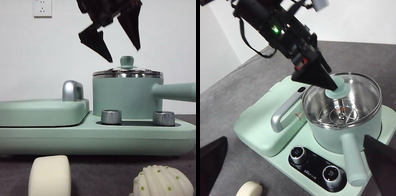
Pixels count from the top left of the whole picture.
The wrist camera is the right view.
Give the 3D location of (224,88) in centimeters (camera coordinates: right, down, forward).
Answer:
(-33.9, -4.4, 84.4)

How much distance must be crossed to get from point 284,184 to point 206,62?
134.3 cm

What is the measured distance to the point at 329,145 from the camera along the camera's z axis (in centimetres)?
37.3

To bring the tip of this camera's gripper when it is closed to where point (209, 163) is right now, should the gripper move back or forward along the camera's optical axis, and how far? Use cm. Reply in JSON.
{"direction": "back", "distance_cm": 2.4}

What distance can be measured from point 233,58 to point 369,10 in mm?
1255

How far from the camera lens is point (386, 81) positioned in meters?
0.573

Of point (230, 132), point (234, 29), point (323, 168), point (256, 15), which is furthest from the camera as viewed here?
point (234, 29)

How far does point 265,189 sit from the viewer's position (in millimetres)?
429

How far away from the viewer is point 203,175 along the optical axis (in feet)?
0.312

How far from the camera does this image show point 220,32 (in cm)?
147.5

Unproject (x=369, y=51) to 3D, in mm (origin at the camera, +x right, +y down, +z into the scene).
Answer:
(278, -178, 718)

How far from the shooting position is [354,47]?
0.774 meters

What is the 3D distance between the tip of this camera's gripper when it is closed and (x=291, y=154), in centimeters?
28.2

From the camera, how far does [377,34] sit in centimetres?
73.3

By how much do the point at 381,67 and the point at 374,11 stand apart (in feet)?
0.739

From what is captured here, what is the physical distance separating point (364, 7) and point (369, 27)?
79mm

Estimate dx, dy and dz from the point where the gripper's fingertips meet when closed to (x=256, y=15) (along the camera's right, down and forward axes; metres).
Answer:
(-0.060, -0.153, 0.151)

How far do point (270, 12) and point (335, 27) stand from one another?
62.3 centimetres

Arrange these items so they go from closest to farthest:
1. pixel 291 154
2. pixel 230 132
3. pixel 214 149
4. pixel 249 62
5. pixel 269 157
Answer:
pixel 214 149 → pixel 291 154 → pixel 269 157 → pixel 230 132 → pixel 249 62

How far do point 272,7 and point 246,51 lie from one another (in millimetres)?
1278

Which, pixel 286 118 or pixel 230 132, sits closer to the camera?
pixel 286 118

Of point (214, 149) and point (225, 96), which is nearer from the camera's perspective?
point (214, 149)

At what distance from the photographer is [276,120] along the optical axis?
416mm

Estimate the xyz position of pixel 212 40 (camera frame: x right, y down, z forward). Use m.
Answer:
(-0.677, -0.453, 1.447)

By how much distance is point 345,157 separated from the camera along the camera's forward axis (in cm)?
30.6

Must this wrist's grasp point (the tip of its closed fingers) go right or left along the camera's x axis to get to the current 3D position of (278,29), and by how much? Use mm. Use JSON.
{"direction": "left", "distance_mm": 29}

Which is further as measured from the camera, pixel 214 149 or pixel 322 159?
pixel 322 159
